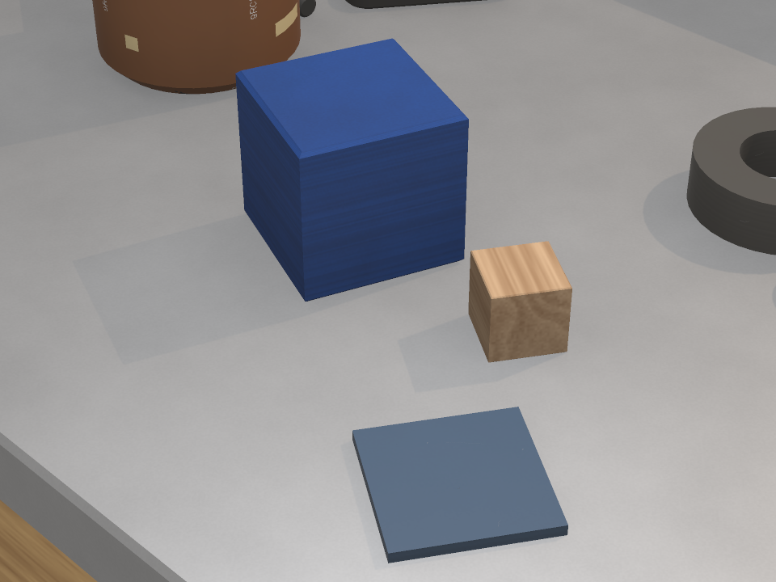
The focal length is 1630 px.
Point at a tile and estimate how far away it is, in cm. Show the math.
Position in the image: (457, 484)
Edges: (369, 497), (544, 469)
Apparent size = √((544 − 369)² + (497 − 469)²) = 177 px
Real size ≈ 4.9 cm
Depth = focal length × real size / apparent size = 1630 × 4.9 / 177 = 45.1 cm
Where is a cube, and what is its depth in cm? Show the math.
Position in the image: (519, 301)
Edges: (513, 246), (527, 356)
Apparent size = √((527 − 513)² + (356 − 246)²) = 111 px
Real size ≈ 3.4 cm
Depth = focal length × real size / apparent size = 1630 × 3.4 / 111 = 49.9 cm
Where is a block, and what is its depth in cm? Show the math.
Position in the image: (352, 166)
Edges: (332, 51), (381, 282)
Apparent size = √((381 − 332)² + (282 − 51)²) = 236 px
Real size ≈ 7.6 cm
Depth = focal length × real size / apparent size = 1630 × 7.6 / 236 = 52.5 cm
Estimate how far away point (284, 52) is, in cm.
61.9
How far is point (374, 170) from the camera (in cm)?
49.1
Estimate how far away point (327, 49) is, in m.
0.642
